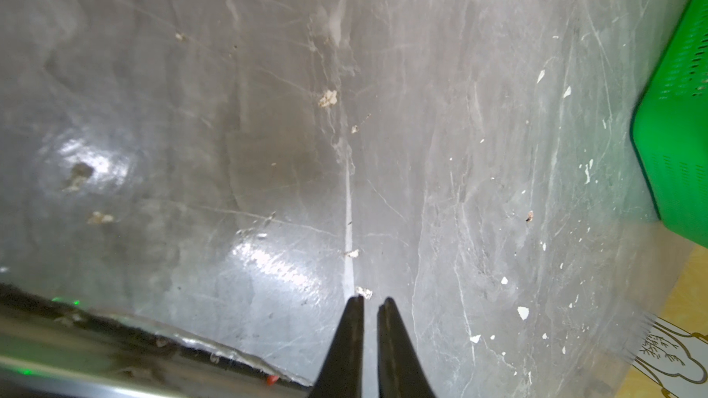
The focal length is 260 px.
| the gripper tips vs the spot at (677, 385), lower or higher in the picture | Higher. |
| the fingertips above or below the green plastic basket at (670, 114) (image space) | Below. |
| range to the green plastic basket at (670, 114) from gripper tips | 14.4 inches. |
